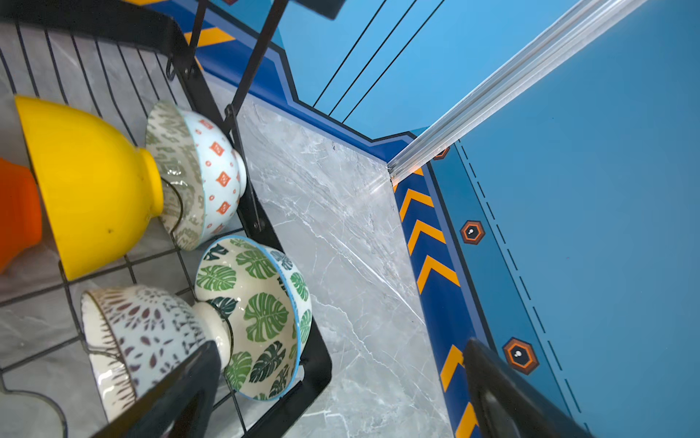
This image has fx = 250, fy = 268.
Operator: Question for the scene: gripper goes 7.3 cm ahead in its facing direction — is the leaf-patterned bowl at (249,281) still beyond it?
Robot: Yes
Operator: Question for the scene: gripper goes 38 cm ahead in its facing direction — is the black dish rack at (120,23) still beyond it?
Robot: No
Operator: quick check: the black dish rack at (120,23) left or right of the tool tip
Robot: Left
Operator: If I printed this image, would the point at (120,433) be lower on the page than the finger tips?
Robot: Yes
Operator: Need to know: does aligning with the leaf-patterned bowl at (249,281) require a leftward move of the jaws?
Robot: Yes
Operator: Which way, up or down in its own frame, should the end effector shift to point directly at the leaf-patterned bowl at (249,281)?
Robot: Down
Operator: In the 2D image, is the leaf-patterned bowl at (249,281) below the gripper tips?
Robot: No
